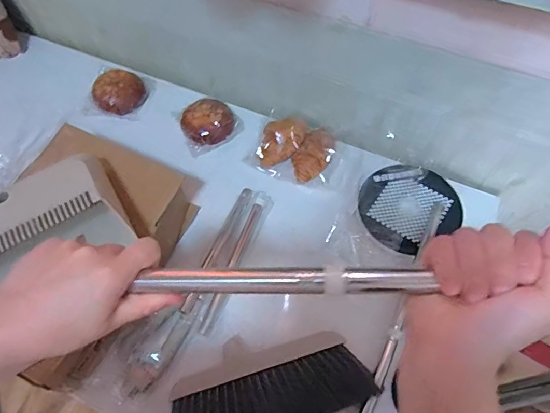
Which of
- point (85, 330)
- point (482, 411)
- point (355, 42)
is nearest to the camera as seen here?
point (482, 411)

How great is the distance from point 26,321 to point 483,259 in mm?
291

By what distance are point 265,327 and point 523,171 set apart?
50.6 centimetres

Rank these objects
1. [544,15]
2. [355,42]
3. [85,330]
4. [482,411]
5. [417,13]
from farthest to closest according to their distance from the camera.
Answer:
[355,42] > [417,13] > [544,15] > [85,330] > [482,411]

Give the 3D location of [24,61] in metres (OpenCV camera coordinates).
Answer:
(-0.579, -0.334, 0.945)

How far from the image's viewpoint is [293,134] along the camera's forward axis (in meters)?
0.775

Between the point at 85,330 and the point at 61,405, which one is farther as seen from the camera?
the point at 61,405

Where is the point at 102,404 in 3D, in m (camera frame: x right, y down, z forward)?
(-0.241, 0.276, 0.573)

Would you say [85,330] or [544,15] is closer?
[85,330]

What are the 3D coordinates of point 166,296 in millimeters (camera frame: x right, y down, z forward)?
(-79, 66, 299)

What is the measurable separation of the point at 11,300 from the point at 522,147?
71.8 centimetres

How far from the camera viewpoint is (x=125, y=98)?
0.851m

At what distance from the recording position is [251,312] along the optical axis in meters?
0.656

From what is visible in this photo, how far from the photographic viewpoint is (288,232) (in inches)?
29.94

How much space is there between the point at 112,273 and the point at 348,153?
0.575 meters

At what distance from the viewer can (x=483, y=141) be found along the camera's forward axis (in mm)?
696

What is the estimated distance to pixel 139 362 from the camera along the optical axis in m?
0.601

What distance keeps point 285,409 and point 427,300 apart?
39.3 cm

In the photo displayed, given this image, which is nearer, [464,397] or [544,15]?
[464,397]

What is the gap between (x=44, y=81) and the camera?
0.985 metres

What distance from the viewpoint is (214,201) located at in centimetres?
75.7

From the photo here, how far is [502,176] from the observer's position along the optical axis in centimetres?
73.4

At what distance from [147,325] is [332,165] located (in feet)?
1.385
